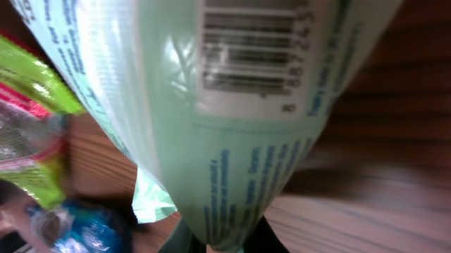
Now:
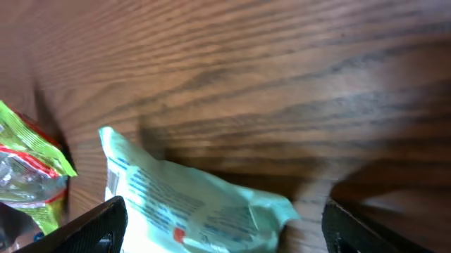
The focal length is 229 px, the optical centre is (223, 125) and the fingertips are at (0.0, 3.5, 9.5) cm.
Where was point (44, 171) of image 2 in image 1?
[17, 105]
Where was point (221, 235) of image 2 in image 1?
out of view
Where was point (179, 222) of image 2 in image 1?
out of view
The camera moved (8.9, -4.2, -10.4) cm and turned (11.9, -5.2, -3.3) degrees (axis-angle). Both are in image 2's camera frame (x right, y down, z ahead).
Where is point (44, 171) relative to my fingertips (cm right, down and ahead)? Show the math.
Match in image 1: (17, 105)
Lens distortion: small
With the camera's turn undone = (17, 105) rotated by (-11.9, 5.2, 3.3) degrees = (52, 142)
Disparity in y = 142 - 171 = -29 px
Pixels from centre = 142 - 125 = 17 px
Depth = (focal length * move down - pixels from centre * move ahead) / disparity = (229 * (-4.2) - 17 * (-10.4)) / (-29) = (-961.8 - (-176.8)) / (-29) = -785 / (-29) = 27.1 cm
Right of the camera: about -21.5 cm
Down from the camera: about 5.6 cm
From the fingertips = (right, down, depth) - fingertips = (-21.5, 5.6, 27.1) - (0.0, 3.5, 9.5) = (-21.5, 2.1, 17.6) cm
Between the fingers? no
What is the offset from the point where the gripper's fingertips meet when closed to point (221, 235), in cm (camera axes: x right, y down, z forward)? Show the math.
Match in image 1: out of view, so can't triangulate
Depth: about 10.7 cm
Right of the camera = (x - centre x) * depth / focal length = (221 - 223) * 10.7 / 229 = -0.1 cm
Down from the camera = (y - centre y) * depth / focal length = (235 - 125) * 10.7 / 229 = 5.1 cm
From the fingertips = (right, down, depth) - fingertips = (-0.1, 5.1, 10.7) - (0.0, 3.5, 9.5) = (-0.1, 1.6, 1.2) cm
Between the fingers? no
